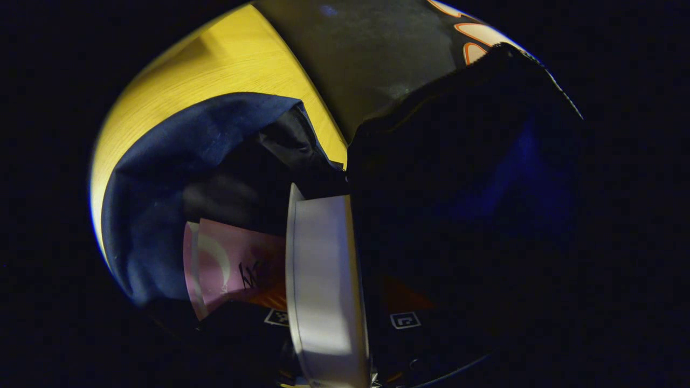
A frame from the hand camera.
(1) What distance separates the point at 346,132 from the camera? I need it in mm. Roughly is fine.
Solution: About 430 millimetres.
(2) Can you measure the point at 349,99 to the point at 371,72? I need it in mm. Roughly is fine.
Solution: About 93 millimetres.
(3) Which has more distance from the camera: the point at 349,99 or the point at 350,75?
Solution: The point at 349,99.
